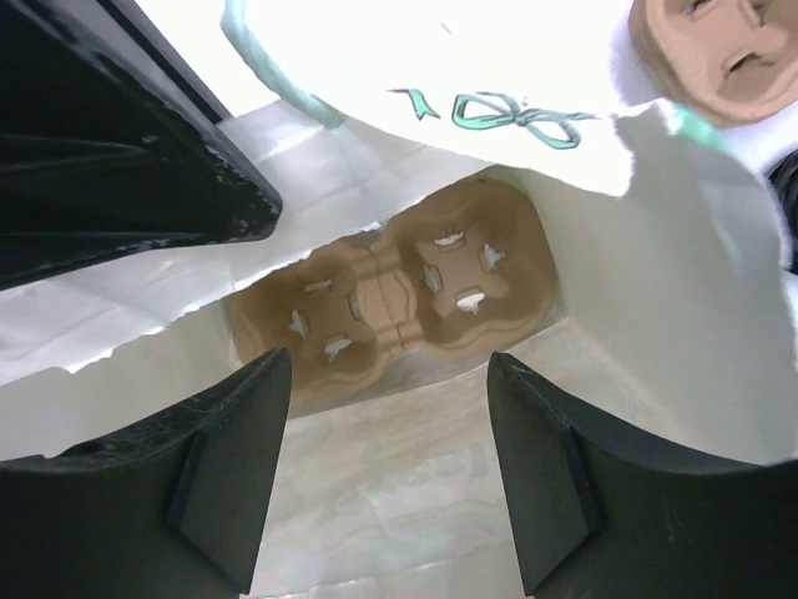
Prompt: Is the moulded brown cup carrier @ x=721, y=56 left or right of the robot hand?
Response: Right

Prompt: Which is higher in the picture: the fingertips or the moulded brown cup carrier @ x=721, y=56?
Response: The moulded brown cup carrier @ x=721, y=56

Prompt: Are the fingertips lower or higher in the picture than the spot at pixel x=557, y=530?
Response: Higher

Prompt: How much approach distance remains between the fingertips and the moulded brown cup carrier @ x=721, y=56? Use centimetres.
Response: ~22.0 centimetres

